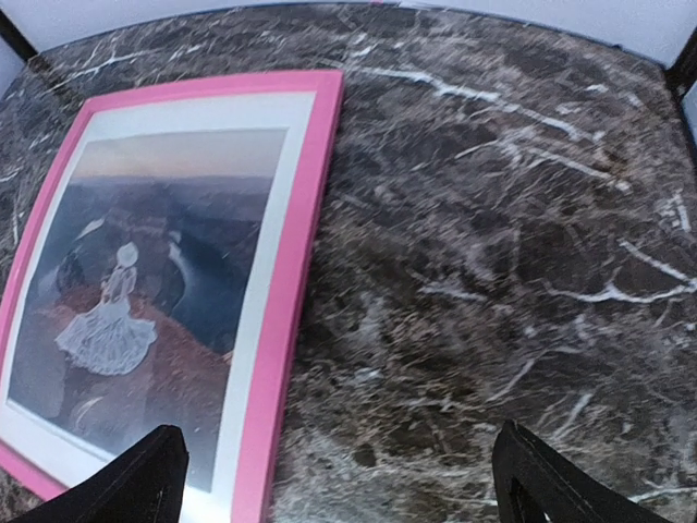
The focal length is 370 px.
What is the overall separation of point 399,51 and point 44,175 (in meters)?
0.45

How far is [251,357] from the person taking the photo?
246 millimetres

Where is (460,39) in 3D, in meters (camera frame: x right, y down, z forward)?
(0.130, -0.238, 0.338)

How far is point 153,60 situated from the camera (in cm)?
40.2

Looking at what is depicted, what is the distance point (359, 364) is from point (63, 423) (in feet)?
0.86

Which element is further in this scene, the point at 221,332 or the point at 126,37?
the point at 126,37

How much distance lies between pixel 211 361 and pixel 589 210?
12.42 inches

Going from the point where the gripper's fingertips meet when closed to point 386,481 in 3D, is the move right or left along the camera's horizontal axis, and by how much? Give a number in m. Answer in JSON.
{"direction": "right", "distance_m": 0.031}

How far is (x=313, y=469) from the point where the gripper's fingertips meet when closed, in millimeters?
157

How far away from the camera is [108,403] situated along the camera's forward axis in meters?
0.24

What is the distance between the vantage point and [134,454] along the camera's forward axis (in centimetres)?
7.3

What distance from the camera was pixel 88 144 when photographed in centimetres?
35.2

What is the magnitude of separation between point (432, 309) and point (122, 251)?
26.2cm

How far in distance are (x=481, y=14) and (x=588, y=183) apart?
0.803 ft

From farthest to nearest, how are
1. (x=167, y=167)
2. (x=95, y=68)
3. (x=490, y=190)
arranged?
1. (x=95, y=68)
2. (x=167, y=167)
3. (x=490, y=190)

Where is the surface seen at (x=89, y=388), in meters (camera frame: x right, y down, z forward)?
(-0.207, 0.105, 0.252)

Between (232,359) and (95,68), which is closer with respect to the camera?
(232,359)

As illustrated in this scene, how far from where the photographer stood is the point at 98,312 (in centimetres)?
27.5

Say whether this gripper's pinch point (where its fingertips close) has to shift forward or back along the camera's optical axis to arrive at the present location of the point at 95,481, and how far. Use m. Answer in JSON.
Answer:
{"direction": "back", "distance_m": 0.034}

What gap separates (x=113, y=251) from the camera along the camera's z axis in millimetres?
294

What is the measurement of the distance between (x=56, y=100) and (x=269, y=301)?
1.647ft

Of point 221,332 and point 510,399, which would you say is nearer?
point 510,399

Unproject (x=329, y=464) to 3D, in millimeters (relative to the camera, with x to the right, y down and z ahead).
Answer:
(-6, 134, 223)

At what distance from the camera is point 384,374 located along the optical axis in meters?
0.24

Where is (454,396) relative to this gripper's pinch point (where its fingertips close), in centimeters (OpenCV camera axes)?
(7.6, 3.6, 13.4)

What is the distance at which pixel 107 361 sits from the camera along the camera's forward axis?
0.849ft

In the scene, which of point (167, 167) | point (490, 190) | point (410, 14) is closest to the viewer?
point (490, 190)
